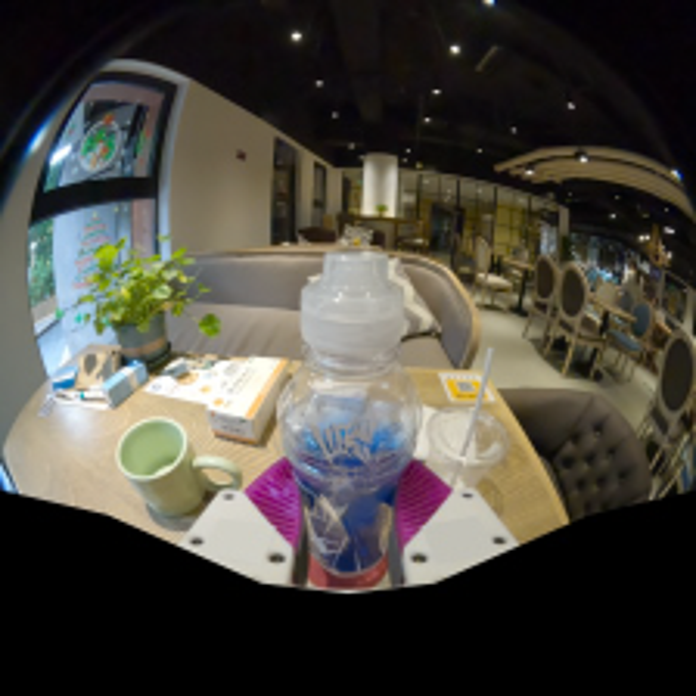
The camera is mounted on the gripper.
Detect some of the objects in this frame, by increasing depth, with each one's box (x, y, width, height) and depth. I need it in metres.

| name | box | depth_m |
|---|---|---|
| clear plastic cup | [426, 407, 84, 106] | 0.217 |
| green mug | [115, 416, 127, 100] | 0.263 |
| white cardboard box | [208, 357, 81, 87] | 0.347 |
| yellow white card | [438, 373, 56, 31] | 0.510 |
| white cushion | [388, 258, 53, 81] | 1.173 |
| gray sofa | [168, 245, 310, 125] | 1.446 |
| wooden dining chair | [544, 264, 62, 115] | 1.742 |
| wooden dining chair | [522, 255, 37, 81] | 2.145 |
| white cushion | [475, 273, 38, 19] | 3.241 |
| wooden dining chair | [472, 236, 41, 68] | 3.264 |

